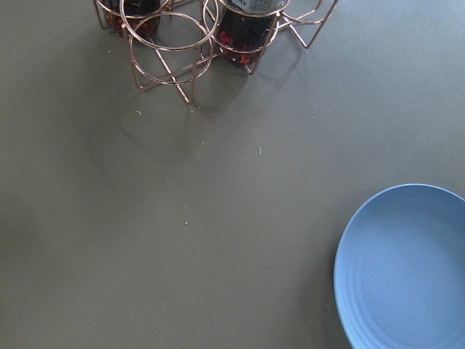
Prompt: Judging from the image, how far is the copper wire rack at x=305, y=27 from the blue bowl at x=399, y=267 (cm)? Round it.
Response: I'd say 30 cm.

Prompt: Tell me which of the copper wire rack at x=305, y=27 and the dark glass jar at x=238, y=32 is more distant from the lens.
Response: The copper wire rack.

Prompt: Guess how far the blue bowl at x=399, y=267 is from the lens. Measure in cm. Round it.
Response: Around 36 cm.

